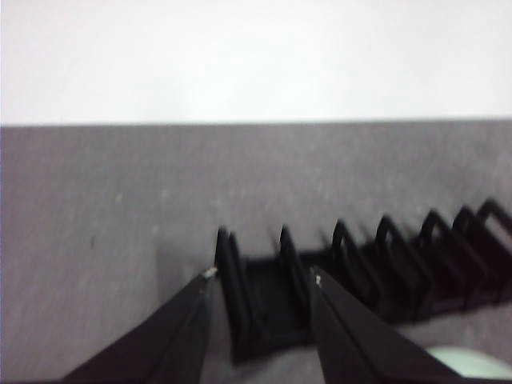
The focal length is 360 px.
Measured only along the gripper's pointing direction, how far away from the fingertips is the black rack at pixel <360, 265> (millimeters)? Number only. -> 248
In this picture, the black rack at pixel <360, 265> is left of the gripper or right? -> right
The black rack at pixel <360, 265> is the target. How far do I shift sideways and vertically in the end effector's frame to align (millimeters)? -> right: 109; down: 148
